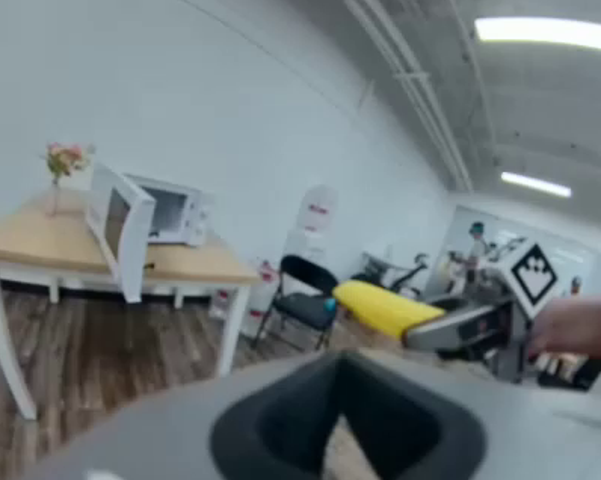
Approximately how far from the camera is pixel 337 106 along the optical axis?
2.059 meters

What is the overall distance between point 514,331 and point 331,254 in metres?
2.518

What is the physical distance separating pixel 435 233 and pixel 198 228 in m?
4.872

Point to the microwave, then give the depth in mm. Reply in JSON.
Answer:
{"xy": [163, 212], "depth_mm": 974}

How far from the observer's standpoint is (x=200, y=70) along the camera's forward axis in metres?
1.306

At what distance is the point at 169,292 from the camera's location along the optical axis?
1.702 meters

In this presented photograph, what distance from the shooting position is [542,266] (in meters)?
0.158

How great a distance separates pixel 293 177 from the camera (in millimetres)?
2042

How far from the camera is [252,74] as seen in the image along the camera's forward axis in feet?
4.976

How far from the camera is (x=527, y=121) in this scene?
2.343 meters

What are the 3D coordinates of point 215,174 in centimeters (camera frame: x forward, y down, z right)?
(163.0, -47.8, -63.5)

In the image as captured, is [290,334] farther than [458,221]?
No

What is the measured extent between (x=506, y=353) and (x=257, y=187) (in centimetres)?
187.6

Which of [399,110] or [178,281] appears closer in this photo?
[178,281]

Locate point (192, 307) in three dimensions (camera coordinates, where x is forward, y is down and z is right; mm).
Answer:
(1801, 548, -899)

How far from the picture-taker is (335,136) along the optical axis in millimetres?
2178

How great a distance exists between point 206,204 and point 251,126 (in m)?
1.017

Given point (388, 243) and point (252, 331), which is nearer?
point (252, 331)
